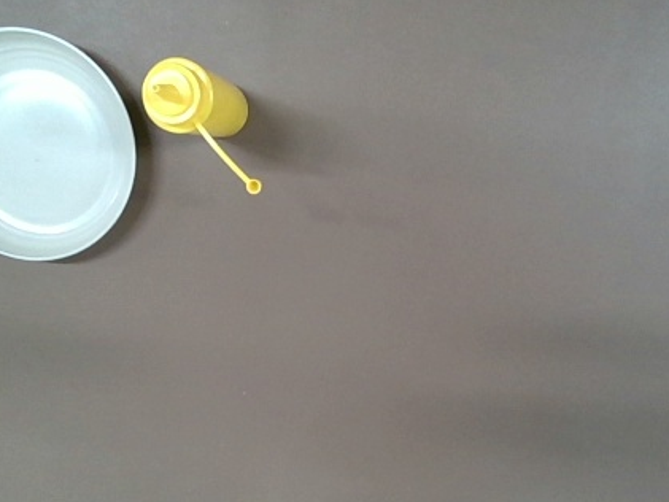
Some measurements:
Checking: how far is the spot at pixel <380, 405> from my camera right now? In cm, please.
approximately 58 centimetres

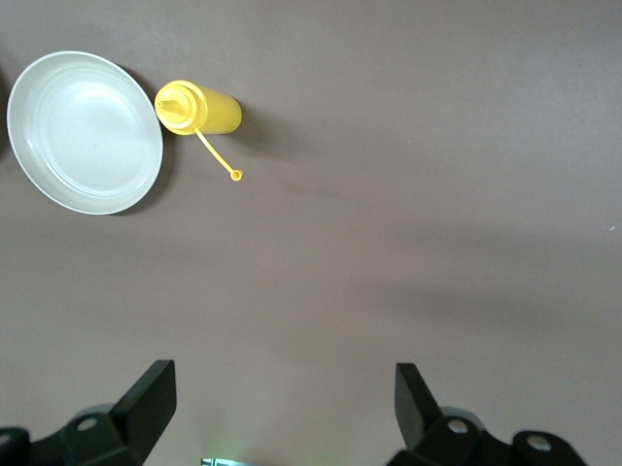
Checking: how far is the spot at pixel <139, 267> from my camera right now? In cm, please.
approximately 54 centimetres

